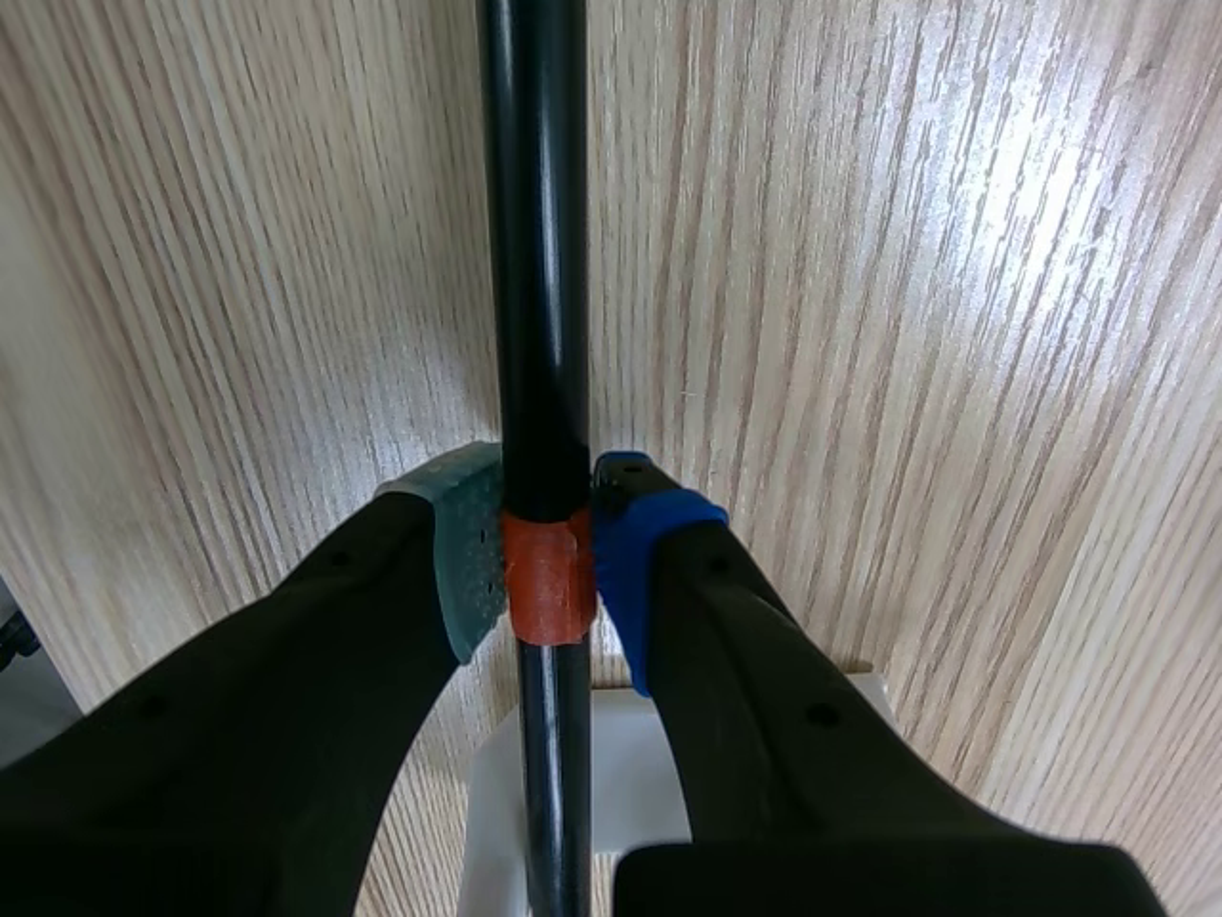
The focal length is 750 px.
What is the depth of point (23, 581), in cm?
13.5
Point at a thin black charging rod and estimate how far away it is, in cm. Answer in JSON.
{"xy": [537, 230], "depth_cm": 8.2}
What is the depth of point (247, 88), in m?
0.095
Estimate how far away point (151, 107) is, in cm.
9.5
